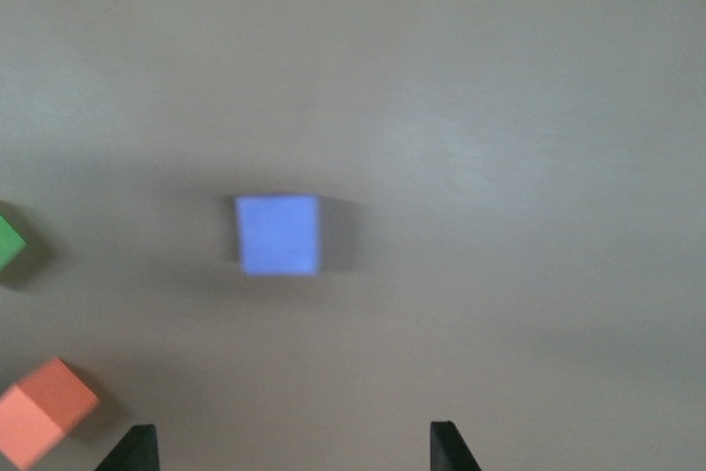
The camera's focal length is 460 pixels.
If you had to move the sky-blue block located at (x=279, y=228) by hand to line it up with the gripper, which sideways direction in the image would you move it? right
In the displayed image, does the orange block located at (x=37, y=412) lie down or up relative to the sky-blue block located at (x=279, y=228)? down
In image coordinates, is the sky-blue block located at (x=279, y=228) located right or left of the orange block located at (x=37, y=412)? right
Is a 20 in forward movement of the gripper going to overshoot the orange block located at (x=37, y=412) with the fingertips? Write 1 for yes and 0 for no. 1
With a forward move of 5 in, do the fingertips end up beyond where they'd be level with the sky-blue block located at (x=279, y=228)? Write 1 for yes and 0 for no. 0
